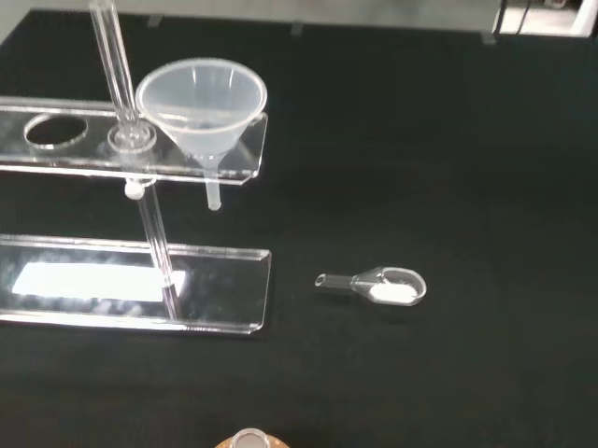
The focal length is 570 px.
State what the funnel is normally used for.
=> Pouring liquids into narrow openings
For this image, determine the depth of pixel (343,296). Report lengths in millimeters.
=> 555 mm
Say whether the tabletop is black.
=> Yes, it is black
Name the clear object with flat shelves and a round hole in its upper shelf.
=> A clear plastic rack
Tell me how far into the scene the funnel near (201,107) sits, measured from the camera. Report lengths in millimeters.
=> 421 mm
